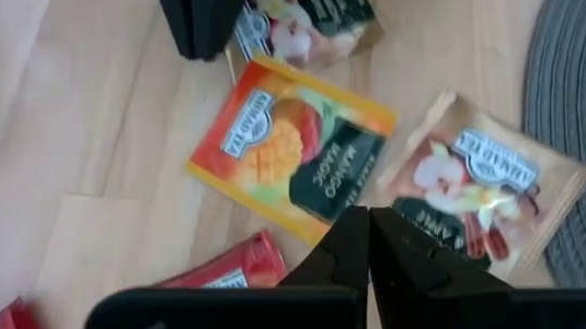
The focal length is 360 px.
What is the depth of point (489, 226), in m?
0.140
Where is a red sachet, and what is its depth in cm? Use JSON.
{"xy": [249, 267], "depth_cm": 14.5}
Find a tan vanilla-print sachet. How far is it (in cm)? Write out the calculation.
Location: (478, 184)
Opposite edges: (410, 135), (554, 232)
Apparent size = √((554 − 410)² + (232 − 135)²) = 174 px
Real size ≈ 6.7 cm
Depth = focal length × real size ÷ apparent size = 360 × 6.7 ÷ 174 = 13.9 cm
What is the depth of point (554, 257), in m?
0.135
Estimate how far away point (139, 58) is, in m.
0.184
